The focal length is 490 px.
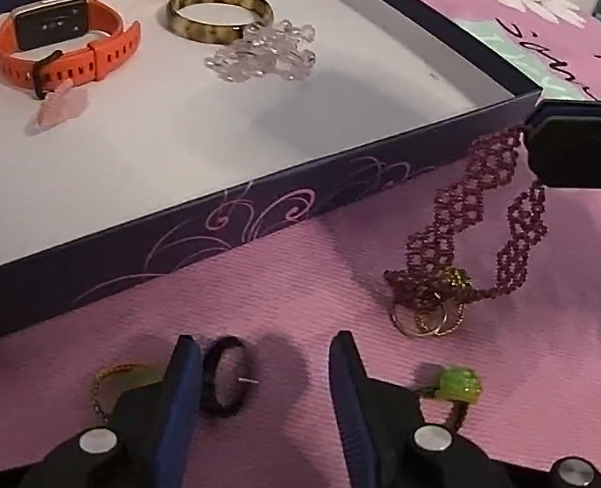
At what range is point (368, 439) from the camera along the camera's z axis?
8.4 centimetres

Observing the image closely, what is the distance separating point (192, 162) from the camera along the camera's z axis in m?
0.182

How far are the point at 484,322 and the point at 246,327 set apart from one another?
8.3cm

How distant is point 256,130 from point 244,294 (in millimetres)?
80

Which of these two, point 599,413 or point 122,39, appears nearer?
point 599,413

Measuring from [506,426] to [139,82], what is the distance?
0.204 metres

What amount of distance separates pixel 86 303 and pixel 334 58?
188 mm

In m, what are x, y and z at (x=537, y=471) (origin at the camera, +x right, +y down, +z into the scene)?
(0.045, 0.043, 0.077)

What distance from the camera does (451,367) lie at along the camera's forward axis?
0.463 feet

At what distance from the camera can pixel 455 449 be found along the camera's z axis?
0.078 m

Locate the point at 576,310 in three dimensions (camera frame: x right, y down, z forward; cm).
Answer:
(11.2, 2.8, 17.4)

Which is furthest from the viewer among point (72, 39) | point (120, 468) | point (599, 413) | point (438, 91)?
point (438, 91)

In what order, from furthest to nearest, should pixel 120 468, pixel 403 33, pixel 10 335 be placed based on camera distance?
pixel 403 33, pixel 10 335, pixel 120 468

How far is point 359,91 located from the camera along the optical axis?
23.6 centimetres

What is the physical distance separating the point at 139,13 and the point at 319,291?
0.647 ft

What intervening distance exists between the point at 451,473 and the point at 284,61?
0.199 meters

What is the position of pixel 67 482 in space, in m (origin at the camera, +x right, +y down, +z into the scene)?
(-0.036, 0.039, 0.065)

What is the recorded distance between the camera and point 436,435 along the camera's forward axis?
0.267 feet

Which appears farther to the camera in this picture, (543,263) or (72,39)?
(72,39)

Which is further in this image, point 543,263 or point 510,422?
point 543,263

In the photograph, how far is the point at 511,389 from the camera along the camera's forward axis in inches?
5.80

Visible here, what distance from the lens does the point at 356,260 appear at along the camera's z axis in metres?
0.169

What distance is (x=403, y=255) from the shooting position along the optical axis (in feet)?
0.572
